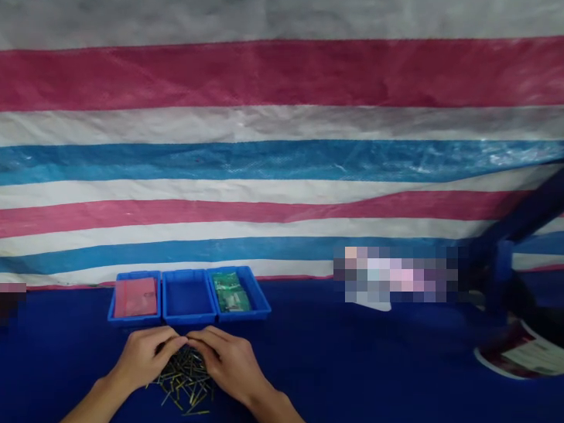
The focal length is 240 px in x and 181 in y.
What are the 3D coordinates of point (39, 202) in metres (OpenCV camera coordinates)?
(-0.405, -0.033, 0.310)

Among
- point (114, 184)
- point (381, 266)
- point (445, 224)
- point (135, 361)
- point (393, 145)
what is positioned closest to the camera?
point (135, 361)

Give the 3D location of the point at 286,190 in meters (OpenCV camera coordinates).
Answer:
(0.004, -0.047, 0.447)

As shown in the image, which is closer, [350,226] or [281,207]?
[281,207]

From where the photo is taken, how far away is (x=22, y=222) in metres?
0.305

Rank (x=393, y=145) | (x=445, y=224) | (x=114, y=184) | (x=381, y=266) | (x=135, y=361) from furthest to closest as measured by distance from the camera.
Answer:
1. (x=445, y=224)
2. (x=381, y=266)
3. (x=393, y=145)
4. (x=114, y=184)
5. (x=135, y=361)

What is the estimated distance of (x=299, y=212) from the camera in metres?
0.492

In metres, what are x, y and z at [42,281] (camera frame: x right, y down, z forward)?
(-0.506, 0.199, 0.369)

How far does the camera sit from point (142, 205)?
0.403 meters

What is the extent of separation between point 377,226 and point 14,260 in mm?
744

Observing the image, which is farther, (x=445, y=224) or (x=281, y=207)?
(x=445, y=224)

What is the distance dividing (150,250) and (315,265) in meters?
0.377

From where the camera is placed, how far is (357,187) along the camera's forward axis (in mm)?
480

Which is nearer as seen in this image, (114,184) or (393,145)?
(114,184)

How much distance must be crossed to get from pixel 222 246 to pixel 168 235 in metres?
0.124

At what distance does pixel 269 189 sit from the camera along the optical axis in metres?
0.440

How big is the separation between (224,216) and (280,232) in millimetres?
128

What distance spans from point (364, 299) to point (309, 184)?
12.30 inches

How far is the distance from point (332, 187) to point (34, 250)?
1.869ft

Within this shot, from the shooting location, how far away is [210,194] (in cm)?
41.9

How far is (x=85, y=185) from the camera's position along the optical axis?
340mm

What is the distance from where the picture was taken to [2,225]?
0.942 ft

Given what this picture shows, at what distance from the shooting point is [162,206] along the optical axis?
1.376 ft
